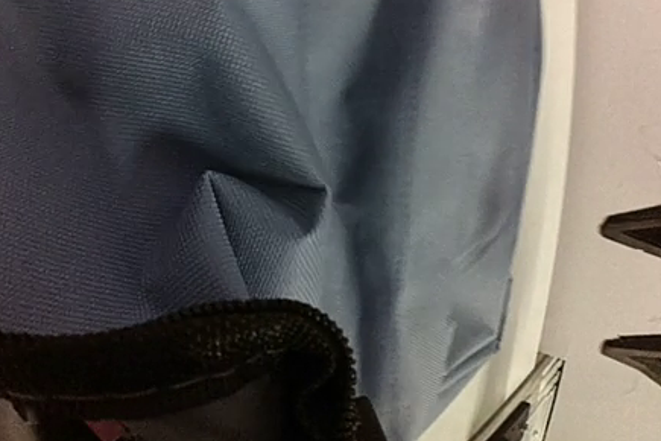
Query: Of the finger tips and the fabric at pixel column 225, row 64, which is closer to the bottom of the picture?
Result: The finger tips are nearer the bottom of the picture than the fabric at pixel column 225, row 64.
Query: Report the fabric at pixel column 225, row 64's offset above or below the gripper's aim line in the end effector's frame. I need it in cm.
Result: Go 5.2 centimetres up.
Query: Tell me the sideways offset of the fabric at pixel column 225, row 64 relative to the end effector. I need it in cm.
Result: It's 3.0 centimetres left.
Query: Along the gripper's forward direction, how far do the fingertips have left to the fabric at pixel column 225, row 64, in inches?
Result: 2.4 inches more.
